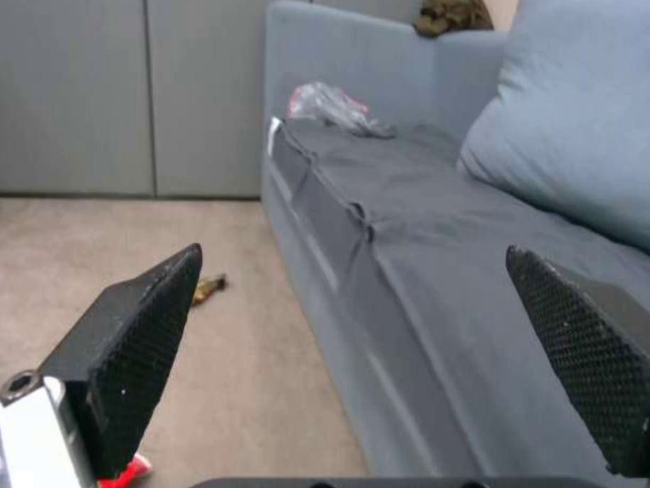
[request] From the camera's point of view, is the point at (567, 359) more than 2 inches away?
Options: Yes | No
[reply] Yes
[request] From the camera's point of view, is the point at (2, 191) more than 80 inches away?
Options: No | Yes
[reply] No
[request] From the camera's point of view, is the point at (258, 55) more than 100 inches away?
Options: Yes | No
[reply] No
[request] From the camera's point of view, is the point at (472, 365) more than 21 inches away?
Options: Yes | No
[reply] No
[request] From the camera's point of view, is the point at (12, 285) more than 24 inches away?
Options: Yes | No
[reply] Yes
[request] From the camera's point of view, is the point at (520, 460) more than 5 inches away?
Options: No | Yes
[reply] Yes
